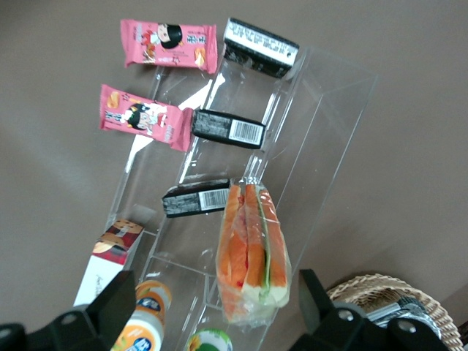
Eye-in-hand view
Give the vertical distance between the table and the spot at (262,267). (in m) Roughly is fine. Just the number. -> 0.25
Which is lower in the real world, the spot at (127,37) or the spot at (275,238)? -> spot at (127,37)
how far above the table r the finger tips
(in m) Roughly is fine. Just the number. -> 0.29
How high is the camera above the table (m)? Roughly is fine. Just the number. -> 0.43
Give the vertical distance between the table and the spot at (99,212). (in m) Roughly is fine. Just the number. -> 0.00
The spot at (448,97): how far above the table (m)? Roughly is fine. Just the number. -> 0.00
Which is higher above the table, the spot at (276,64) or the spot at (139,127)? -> spot at (276,64)
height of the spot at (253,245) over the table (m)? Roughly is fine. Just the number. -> 0.23
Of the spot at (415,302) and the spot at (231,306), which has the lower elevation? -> spot at (415,302)
